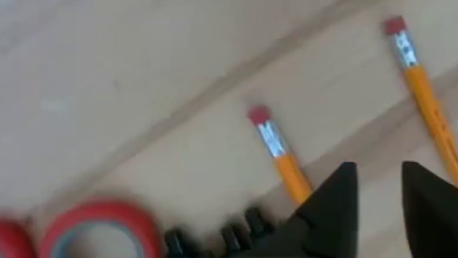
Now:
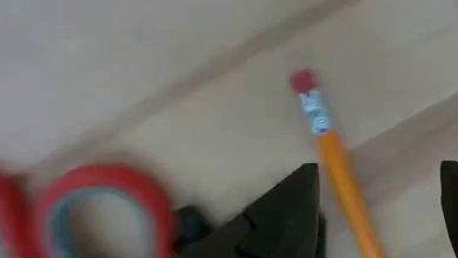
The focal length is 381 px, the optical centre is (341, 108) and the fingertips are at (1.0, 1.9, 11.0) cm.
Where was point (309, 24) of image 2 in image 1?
[260, 68]
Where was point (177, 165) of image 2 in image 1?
[160, 195]
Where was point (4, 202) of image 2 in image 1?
[10, 244]
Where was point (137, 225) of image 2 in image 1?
[130, 249]
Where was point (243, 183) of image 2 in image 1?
[217, 204]
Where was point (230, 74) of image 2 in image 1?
[198, 115]
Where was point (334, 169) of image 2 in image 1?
[292, 184]
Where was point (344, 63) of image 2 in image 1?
[292, 96]
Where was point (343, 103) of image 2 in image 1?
[295, 128]
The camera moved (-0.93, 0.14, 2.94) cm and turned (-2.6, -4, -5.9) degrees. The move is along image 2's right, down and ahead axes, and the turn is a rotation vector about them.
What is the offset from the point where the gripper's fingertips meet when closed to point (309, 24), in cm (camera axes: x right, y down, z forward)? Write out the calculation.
Same point in image 1: (260, 68)
Lens distortion: small
Corrected for the turn = (260, 68) rotated by (2.6, 4, 5.9) degrees = (292, 44)
Disparity in y = 44 - 24 = 20 px
Pixels from centre = 44 - 108 = -64 px
Depth = (focal length * move down - pixels from centre * move ahead) / disparity = (381 * 0.14 - (-64) * 2.94) / 20 = (53.34 - (-188.16)) / 20 = 241.5 / 20 = 12.1 cm
Right of the camera = (x - centre x) * depth / focal length = (309 - 341) * 12.1 / 381 = -1.0 cm
Down from the camera = (y - centre y) * depth / focal length = (24 - 108) * 12.1 / 381 = -2.7 cm
Offset = (right, down, depth) - fingertips = (-1.0, -2.7, 12.1) - (1.0, 1.9, 11.0) = (-2.0, -4.6, 1.1) cm
Between the fingers? no
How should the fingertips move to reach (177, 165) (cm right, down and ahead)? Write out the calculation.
Same point in image 1: (160, 195)
Lens distortion: small
Corrected for the turn = (160, 195) rotated by (2.6, 4, 5.9) degrees = (186, 158)
Disparity in x = 186 - 177 = 9 px, too small to triangulate
Depth by eye ~ 12.6 cm
Right of the camera = (x - centre x) * depth / focal length = (177 - 341) * 12.6 / 381 = -5.4 cm
Down from the camera = (y - centre y) * depth / focal length = (165 - 108) * 12.6 / 381 = 1.9 cm
Offset = (right, down, depth) - fingertips = (-5.4, 1.9, 12.6) - (1.0, 1.9, 11.0) = (-6.4, 0.0, 1.6) cm
Between the fingers? no
